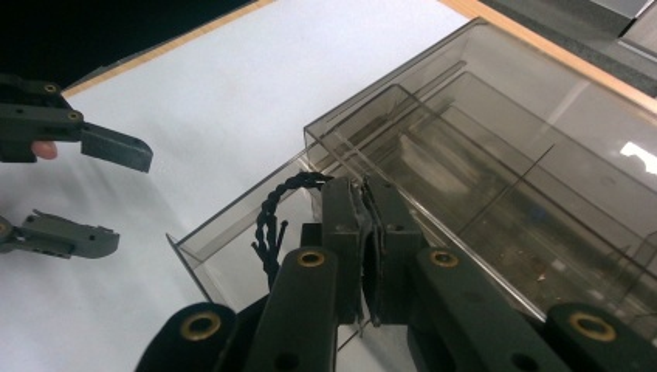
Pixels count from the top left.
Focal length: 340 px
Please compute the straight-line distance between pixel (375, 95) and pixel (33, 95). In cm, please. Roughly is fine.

20

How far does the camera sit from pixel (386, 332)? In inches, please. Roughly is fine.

8

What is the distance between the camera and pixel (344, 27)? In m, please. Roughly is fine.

0.36

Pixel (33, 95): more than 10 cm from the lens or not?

Yes.

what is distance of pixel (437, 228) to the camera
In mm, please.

114

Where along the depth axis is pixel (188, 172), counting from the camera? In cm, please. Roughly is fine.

27

